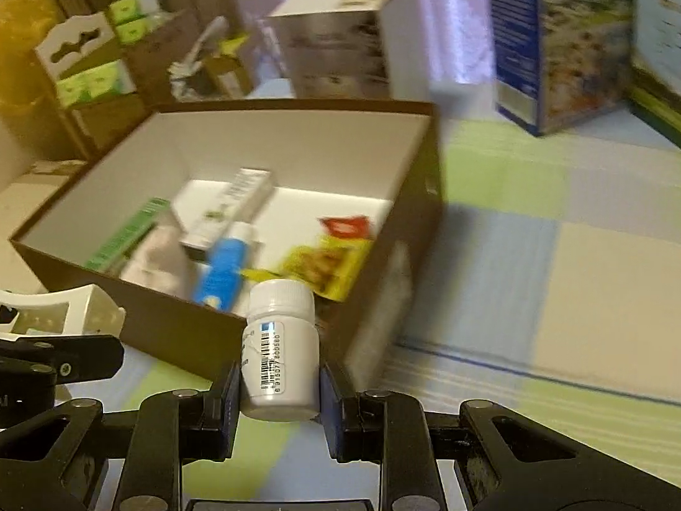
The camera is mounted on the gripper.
The small white bottle is the target; the vertical direction the brown storage box at <336, 158> needs to travel in the image is down.
In terms of distance from the viewer, the brown storage box at <336, 158> is, compared with the small white bottle, farther.
